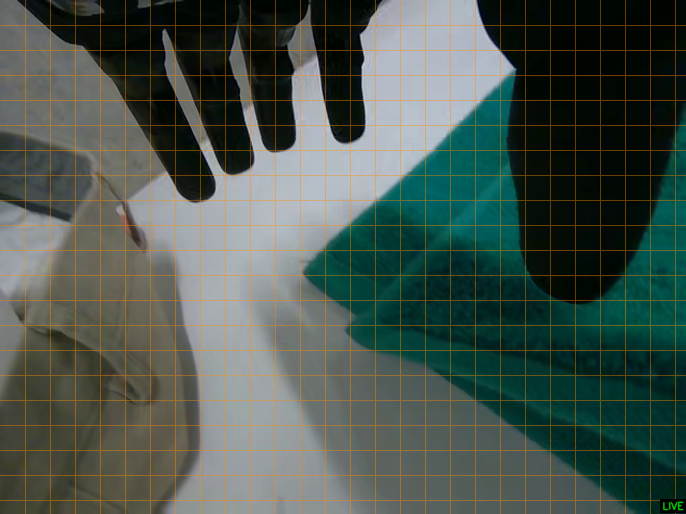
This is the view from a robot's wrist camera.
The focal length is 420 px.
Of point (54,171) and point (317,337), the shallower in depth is point (317,337).
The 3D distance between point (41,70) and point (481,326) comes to sixty-one centimetres.
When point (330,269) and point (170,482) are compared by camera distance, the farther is point (330,269).
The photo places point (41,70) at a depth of fifty-one centimetres.
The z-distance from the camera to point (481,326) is fourteen centimetres.
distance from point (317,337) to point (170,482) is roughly eight centimetres
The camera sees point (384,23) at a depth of fifty-six centimetres.
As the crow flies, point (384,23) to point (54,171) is forty-six centimetres.
